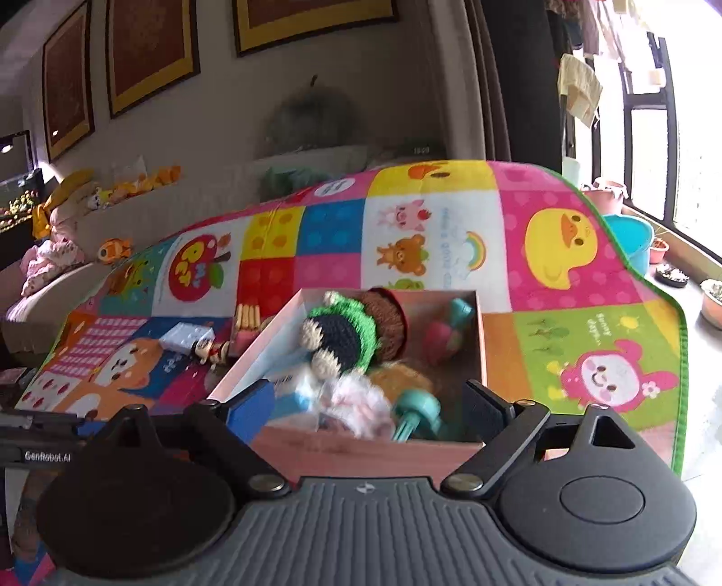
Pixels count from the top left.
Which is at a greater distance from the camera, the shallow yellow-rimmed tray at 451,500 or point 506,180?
Shallow yellow-rimmed tray not visible.
